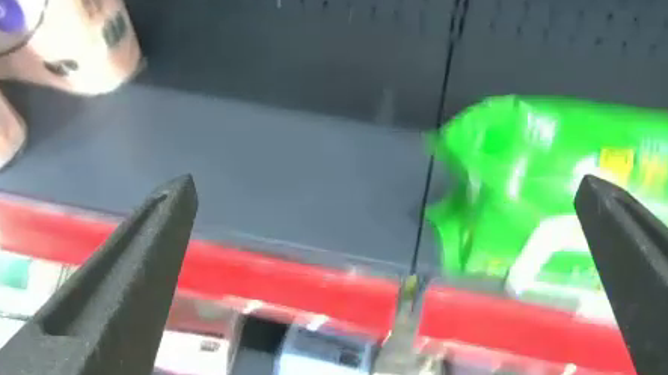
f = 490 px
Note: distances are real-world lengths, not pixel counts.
The spot at (257, 137) and the spot at (653, 89) sit about 35.2 centimetres from each other.
The spot at (463, 137) and the spot at (181, 140) sit about 22.6 centimetres from each other.
The spot at (101, 104) and the spot at (140, 295) sit about 36.1 centimetres from each other.
From the lens, the spot at (257, 137) is about 38.4 centimetres away.
Between the spot at (653, 89) and the spot at (463, 137), the one more in the foreground is the spot at (463, 137).
Seen from the camera, the spot at (187, 121) lies at a depth of 39.7 centimetres.
Subtracting the depth of the spot at (140, 295) from that of the spot at (181, 140) gives 28.5 centimetres.
